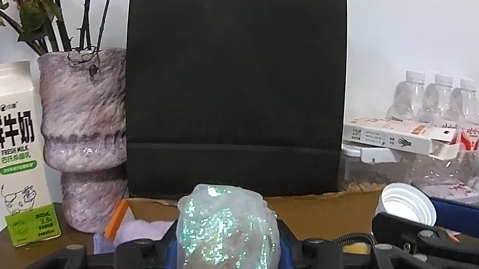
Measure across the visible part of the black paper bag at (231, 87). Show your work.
Physical size: about 24.9 cm
Edges: (125, 87), (345, 87)
Size in the image = 345 - 125 = 220 px
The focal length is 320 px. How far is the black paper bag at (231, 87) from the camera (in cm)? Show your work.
Depth = focal length * physical size / size in the image = 320 * 24.9 / 220 = 36.2 cm
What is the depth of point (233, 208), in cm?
12.7
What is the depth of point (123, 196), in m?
0.399
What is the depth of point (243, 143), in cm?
35.6
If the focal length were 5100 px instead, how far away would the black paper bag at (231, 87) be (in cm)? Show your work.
Depth = focal length * physical size / size in the image = 5100 * 24.9 / 220 = 577.2 cm
